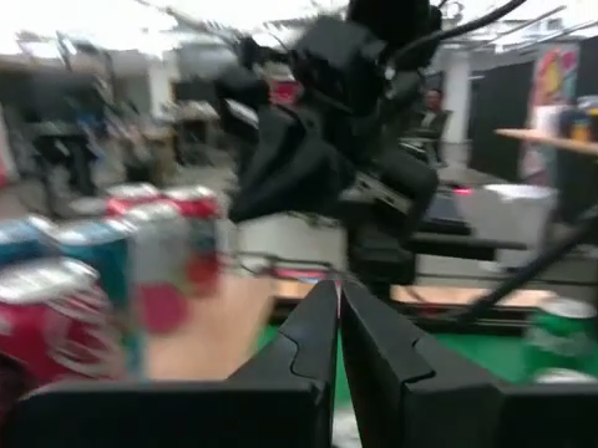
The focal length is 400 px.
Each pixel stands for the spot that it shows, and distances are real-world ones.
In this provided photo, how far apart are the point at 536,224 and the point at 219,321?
2.940 m

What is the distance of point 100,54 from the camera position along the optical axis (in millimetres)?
4678

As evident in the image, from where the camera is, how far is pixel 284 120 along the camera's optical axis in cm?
27.8

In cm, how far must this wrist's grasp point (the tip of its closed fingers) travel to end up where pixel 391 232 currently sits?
18.7

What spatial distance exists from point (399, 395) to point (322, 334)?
0.69 inches

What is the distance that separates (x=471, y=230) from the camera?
0.952m

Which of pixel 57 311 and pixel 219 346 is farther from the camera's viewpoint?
pixel 219 346

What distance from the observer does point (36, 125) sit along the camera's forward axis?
3.647 meters

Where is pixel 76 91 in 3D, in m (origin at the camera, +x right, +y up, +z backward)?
(-2.067, 1.234, -3.745)

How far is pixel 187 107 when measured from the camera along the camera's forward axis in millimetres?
5128

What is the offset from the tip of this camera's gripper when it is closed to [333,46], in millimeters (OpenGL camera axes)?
(10, 128, -136)

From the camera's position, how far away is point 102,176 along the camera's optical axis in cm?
421.1

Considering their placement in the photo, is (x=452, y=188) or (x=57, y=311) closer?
(x=57, y=311)

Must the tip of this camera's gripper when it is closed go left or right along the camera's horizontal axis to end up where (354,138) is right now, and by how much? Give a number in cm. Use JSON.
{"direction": "right", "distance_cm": 2.8}

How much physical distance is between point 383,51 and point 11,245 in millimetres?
278

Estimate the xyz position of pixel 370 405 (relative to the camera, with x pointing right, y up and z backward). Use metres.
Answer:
(0.013, -0.034, -0.075)

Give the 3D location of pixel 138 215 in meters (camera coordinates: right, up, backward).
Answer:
(-0.149, 0.008, -0.377)

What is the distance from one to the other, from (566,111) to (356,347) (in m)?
3.055

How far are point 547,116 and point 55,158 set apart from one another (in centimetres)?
413.4

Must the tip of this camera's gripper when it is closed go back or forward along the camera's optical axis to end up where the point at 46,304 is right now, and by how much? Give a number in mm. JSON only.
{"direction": "forward", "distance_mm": 107}

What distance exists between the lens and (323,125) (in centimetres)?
28.4

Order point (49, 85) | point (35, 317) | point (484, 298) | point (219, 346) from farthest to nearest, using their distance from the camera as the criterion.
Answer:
1. point (49, 85)
2. point (484, 298)
3. point (219, 346)
4. point (35, 317)

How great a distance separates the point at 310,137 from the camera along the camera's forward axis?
0.883 ft

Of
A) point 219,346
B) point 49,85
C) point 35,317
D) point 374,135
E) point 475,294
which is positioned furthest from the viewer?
point 49,85

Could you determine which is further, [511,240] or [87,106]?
[87,106]

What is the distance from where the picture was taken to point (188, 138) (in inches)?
205.99

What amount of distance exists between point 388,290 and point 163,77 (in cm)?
502.7
